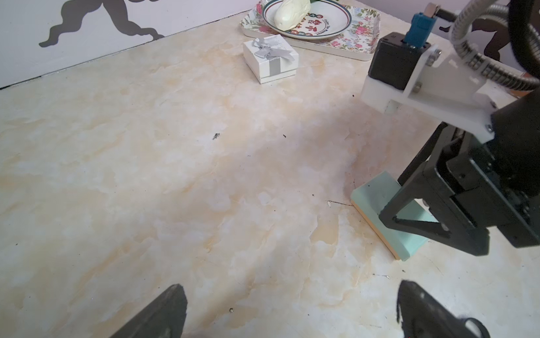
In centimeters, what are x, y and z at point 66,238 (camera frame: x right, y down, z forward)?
(-20.5, 6.7, 24.5)

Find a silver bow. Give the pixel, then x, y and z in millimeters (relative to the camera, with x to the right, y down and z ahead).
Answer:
(270, 54), at (2, -179, 372)

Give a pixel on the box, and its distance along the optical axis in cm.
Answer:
(375, 202), 22.8 cm

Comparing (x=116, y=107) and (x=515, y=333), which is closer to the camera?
(x=515, y=333)

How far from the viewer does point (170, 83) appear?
39.3cm

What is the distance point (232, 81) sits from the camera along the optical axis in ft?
1.30

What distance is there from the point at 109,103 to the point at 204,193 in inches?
8.88

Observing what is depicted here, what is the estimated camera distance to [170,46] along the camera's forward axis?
463 millimetres

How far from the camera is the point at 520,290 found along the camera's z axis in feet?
0.65

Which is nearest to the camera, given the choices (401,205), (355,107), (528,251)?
(401,205)

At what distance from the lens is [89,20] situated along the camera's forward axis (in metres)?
0.43

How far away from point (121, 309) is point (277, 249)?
0.478 feet

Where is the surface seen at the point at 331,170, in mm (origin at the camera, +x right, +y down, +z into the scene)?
(83, 1, 286)

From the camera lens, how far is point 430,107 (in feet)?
0.47

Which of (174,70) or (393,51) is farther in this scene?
(174,70)

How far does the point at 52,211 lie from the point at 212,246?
18.1 centimetres

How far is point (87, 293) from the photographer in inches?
8.47

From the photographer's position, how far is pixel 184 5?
497 millimetres

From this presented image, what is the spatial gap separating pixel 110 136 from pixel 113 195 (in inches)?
3.76
